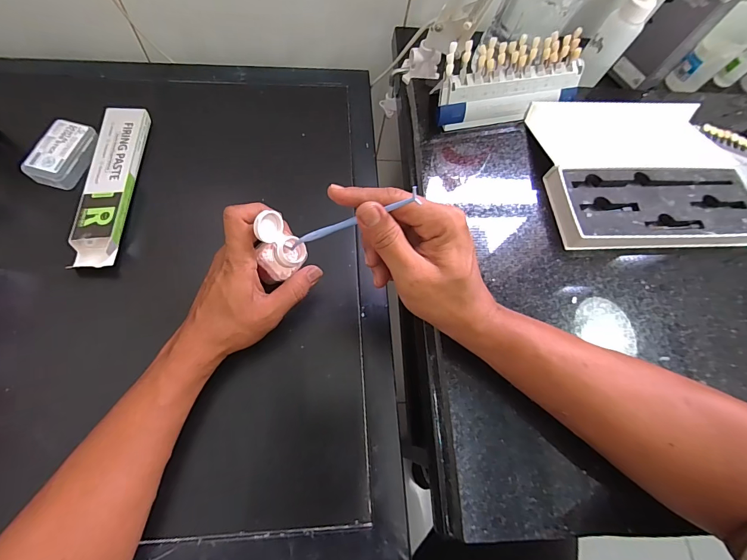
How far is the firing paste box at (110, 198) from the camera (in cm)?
44.5
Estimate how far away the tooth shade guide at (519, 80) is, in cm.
42.8
